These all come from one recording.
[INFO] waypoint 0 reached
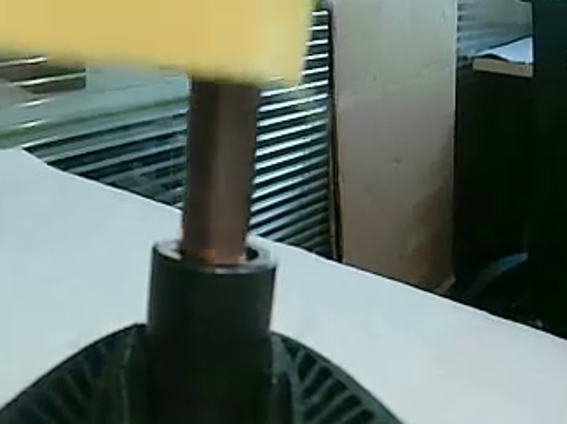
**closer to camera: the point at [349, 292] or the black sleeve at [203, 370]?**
Should be the black sleeve at [203, 370].

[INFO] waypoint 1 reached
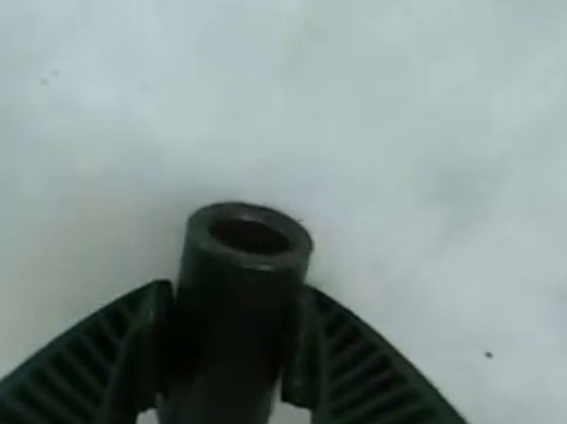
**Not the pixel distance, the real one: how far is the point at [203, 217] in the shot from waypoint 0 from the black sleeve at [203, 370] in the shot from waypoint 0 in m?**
The distance is about 0.024 meters.

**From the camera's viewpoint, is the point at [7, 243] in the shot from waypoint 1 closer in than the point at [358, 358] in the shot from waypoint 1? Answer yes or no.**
no

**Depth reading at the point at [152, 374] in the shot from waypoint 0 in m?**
Depth: 0.126 meters.

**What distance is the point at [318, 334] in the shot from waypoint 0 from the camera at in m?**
0.454 meters, roughly.

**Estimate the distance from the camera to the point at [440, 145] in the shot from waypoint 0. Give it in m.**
Its depth is about 1.748 meters.

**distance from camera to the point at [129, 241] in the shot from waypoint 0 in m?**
About 0.560 meters.

